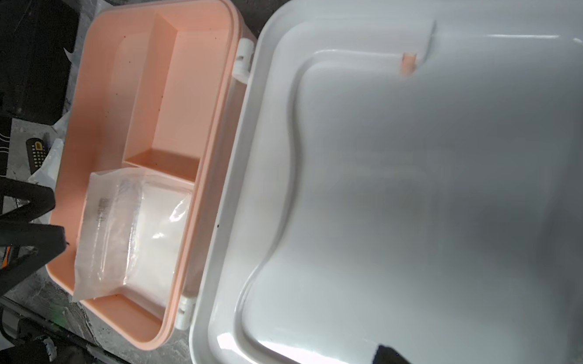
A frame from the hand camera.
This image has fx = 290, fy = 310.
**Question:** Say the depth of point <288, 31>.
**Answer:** Approximately 187 millimetres.

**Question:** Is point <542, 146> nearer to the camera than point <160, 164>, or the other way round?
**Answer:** Point <542, 146>.

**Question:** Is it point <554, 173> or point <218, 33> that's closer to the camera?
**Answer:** Point <554, 173>.

